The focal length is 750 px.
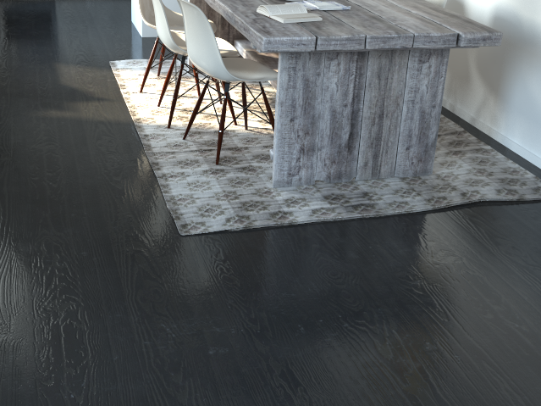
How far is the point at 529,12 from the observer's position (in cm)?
393

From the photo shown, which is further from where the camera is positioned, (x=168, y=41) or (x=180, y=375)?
(x=168, y=41)

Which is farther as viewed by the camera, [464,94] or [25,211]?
[464,94]

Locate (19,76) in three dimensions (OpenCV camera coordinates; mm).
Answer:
(-1661, -836, 4947)

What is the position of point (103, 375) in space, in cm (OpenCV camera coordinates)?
(-50, 51, 229)

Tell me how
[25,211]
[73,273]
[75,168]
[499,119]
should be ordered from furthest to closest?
[499,119] → [75,168] → [25,211] → [73,273]

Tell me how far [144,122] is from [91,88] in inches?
29.0

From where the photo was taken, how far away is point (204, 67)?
12.0 ft

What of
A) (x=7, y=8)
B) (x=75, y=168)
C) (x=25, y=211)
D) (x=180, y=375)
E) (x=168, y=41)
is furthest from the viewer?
(x=7, y=8)

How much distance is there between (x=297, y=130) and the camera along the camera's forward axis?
11.3 feet

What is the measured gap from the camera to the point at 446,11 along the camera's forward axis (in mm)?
3691

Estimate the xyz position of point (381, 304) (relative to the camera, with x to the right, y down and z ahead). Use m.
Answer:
(0.40, 0.36, 2.72)

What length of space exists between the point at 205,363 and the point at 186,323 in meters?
0.22

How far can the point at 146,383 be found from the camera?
2268mm

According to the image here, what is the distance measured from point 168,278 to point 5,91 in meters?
2.44

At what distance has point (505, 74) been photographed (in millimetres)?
4190

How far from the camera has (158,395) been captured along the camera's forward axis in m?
2.22

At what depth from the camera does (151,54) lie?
469cm

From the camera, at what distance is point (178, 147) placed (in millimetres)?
3952

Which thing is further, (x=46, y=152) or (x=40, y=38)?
(x=40, y=38)

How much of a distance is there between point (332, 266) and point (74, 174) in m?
1.40

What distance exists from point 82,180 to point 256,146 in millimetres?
973

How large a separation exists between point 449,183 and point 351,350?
4.90ft
